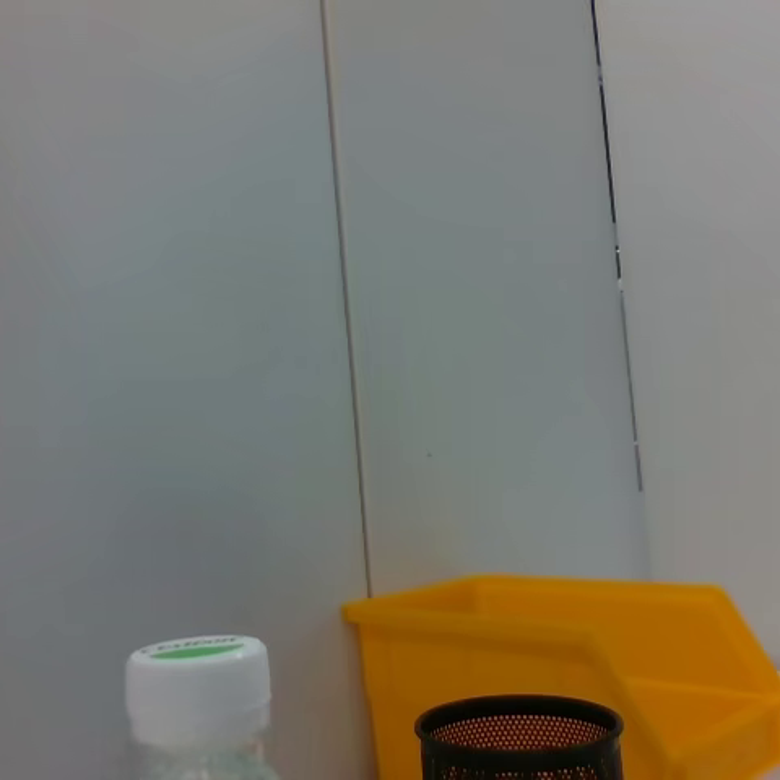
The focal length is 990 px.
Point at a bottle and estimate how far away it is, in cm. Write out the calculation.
Position in the image: (200, 689)
Edge pixels: (129, 716), (269, 705)
Span in the image = √((269 − 129)² + (716 − 705)²) = 140 px
True span ≈ 2.8 cm
Depth = focal length × true span / span in the image = 990 × 2.8 / 140 = 19.8 cm
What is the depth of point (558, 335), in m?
0.87
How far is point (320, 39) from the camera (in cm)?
68.1
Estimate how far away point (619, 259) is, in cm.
96.4
